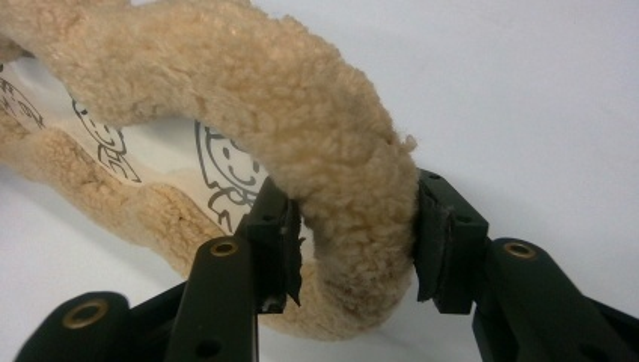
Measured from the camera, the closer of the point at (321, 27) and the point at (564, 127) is the point at (564, 127).
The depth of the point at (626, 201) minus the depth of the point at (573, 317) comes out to 0.119 m.
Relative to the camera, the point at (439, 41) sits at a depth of 0.243 m.
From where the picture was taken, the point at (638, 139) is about 0.189 m away.
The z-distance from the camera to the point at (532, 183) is 0.181 m.
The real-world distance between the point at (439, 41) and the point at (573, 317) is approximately 0.234 m.
